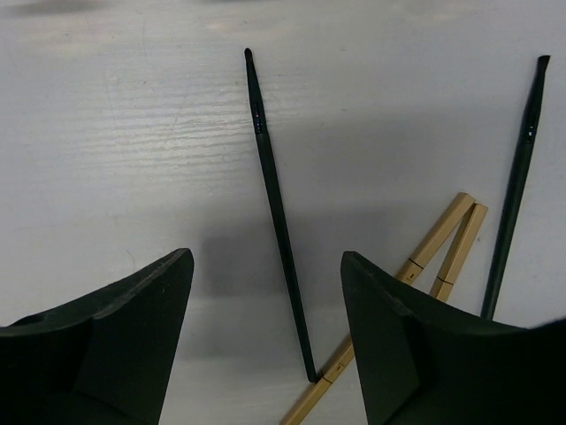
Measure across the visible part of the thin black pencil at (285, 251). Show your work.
Actual size ~ 16.0 cm
Edges: (244, 50), (312, 381)
Apparent size = sqrt((312 - 244)**2 + (381 - 50)**2) = 338 px
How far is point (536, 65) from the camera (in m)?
0.150
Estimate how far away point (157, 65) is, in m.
0.146
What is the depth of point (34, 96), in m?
0.147
